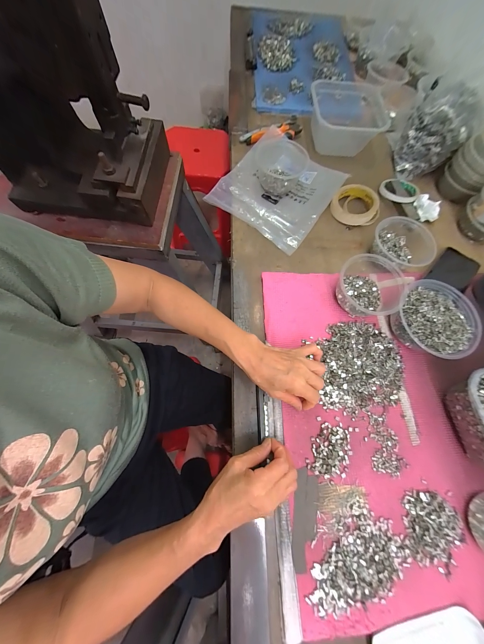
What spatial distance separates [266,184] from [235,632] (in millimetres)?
746

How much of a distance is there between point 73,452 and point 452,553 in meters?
0.525

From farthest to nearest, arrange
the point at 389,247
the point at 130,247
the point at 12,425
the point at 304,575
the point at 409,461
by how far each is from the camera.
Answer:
the point at 130,247, the point at 389,247, the point at 409,461, the point at 304,575, the point at 12,425

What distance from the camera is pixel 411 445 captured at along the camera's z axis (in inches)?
13.80

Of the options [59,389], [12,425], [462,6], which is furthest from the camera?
[462,6]

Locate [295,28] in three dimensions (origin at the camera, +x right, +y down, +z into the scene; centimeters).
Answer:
(15.9, -88.0, 65.2)

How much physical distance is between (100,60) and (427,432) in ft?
2.516

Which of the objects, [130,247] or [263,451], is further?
[130,247]

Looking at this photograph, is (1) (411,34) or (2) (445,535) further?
(1) (411,34)

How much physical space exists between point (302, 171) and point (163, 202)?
0.336 metres

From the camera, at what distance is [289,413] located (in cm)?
35.6

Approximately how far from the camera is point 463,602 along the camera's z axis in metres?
0.292

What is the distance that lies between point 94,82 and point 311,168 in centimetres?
42.7

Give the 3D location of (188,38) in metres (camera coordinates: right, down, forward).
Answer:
(-0.120, -0.642, 0.492)

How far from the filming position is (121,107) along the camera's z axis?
384 millimetres

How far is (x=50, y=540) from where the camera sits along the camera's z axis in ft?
0.715

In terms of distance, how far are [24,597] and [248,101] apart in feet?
3.255

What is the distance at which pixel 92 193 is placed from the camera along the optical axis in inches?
16.94

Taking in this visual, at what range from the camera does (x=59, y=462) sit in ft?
0.727

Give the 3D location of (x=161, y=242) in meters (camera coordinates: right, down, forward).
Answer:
(-0.186, -0.184, 0.502)

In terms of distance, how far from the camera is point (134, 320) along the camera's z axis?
947mm

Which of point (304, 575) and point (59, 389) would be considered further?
point (304, 575)

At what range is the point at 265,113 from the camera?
578mm
